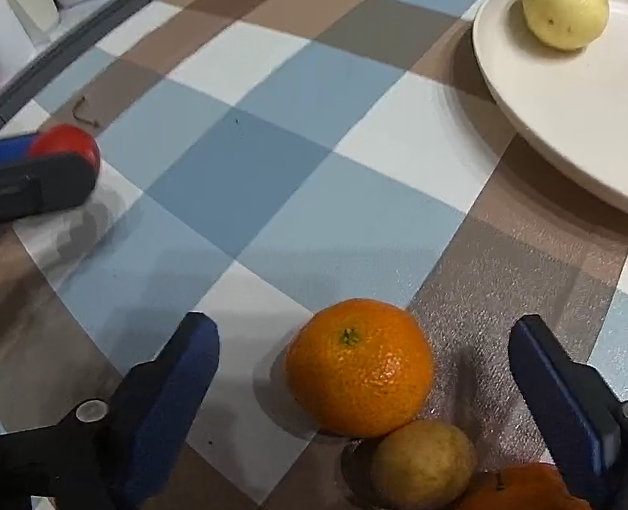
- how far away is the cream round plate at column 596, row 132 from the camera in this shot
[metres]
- 0.172 metres
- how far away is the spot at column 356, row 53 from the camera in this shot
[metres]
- 0.232 metres
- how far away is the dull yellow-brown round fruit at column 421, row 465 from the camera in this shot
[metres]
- 0.106 metres
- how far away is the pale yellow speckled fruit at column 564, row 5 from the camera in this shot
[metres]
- 0.171 metres
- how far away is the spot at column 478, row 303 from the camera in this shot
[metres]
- 0.149 metres
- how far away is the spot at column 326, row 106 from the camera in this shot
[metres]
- 0.213 metres
